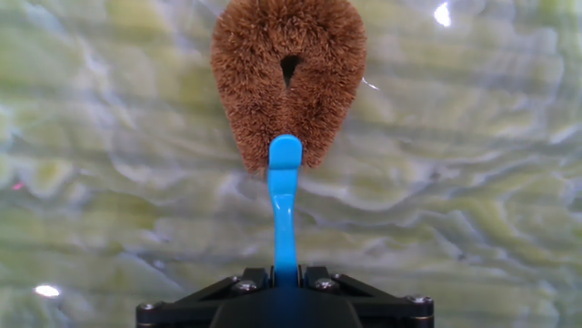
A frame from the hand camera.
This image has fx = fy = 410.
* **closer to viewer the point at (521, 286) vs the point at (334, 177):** The point at (334, 177)
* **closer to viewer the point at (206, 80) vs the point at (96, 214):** The point at (206, 80)
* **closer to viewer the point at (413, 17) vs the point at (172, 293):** The point at (413, 17)
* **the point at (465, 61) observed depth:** 25 cm
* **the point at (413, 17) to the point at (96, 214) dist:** 24 cm
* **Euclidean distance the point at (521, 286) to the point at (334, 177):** 19 cm
